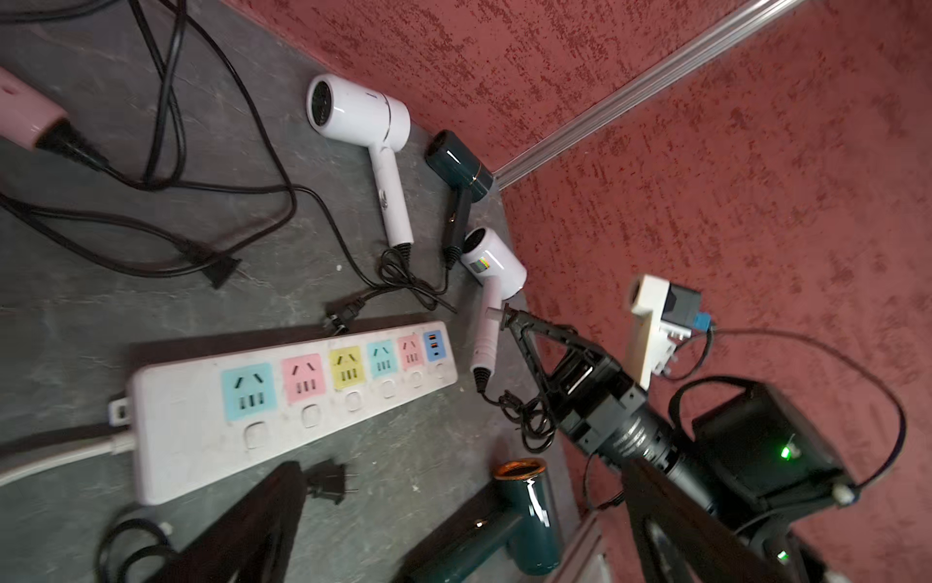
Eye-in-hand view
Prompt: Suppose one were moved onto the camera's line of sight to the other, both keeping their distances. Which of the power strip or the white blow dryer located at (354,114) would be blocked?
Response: the white blow dryer

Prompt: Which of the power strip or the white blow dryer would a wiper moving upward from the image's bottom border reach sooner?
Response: the power strip

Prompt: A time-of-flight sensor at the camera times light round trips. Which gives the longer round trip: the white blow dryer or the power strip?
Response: the white blow dryer

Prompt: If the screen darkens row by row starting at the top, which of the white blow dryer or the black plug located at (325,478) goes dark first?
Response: the white blow dryer

